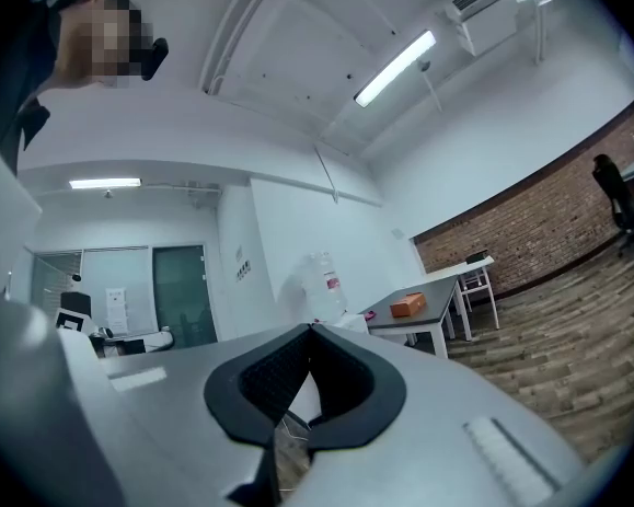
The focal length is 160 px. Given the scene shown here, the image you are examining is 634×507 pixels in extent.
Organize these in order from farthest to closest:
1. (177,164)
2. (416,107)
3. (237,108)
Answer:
(416,107) → (237,108) → (177,164)

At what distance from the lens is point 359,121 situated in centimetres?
200.7

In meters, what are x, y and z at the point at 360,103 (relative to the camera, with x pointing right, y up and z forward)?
(0.481, 1.616, 1.372)

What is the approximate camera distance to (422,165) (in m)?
2.107

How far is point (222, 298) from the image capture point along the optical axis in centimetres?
238.1

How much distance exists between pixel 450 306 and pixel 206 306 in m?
3.738

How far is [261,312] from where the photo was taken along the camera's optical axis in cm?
122.0

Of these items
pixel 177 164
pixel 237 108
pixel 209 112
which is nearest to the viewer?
pixel 177 164

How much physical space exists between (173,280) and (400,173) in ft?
13.179

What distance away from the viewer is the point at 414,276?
2.326 meters

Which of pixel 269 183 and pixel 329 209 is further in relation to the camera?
pixel 329 209

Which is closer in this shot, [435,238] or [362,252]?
[362,252]

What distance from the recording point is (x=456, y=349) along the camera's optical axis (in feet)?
3.951

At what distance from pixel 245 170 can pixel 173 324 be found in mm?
2446

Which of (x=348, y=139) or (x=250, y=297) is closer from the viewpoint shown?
(x=250, y=297)

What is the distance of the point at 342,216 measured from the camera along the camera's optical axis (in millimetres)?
1791

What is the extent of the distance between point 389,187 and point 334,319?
250.7 cm

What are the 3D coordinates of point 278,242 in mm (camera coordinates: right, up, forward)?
(-280, 79, 1183)

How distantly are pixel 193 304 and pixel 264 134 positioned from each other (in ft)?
8.396

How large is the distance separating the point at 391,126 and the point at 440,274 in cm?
224.4

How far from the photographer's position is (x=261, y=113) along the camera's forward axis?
1.573 m

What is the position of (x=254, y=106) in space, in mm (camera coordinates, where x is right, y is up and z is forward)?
(-729, 1715, 1462)

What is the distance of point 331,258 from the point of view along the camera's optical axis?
1031mm
